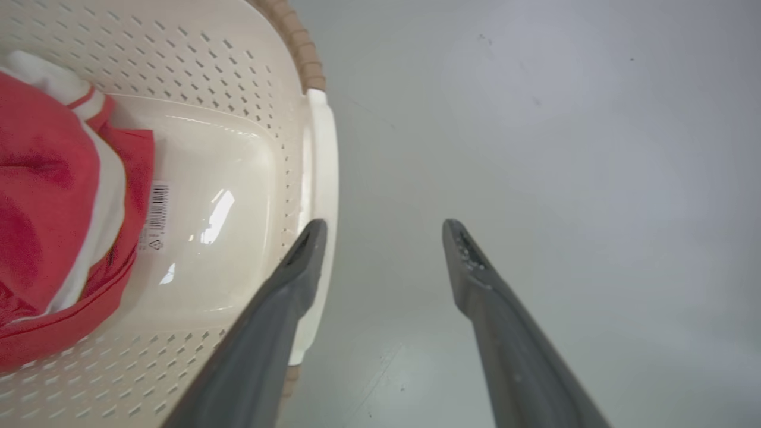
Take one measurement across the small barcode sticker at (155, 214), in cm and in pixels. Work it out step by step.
True span ≈ 5.9 cm
Opposite edges: (150, 252), (161, 181)
Span in the image = √((161 − 150)² + (252 − 181)²) = 72 px
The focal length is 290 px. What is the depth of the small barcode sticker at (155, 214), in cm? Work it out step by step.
Distance = focal length × true span / span in the image = 290 × 5.9 / 72 = 23.8 cm
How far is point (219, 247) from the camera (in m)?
0.25
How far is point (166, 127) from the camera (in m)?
0.23
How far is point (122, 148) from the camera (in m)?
0.20
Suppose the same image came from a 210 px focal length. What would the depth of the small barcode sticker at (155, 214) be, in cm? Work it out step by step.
Distance = focal length × true span / span in the image = 210 × 5.9 / 72 = 17.2 cm
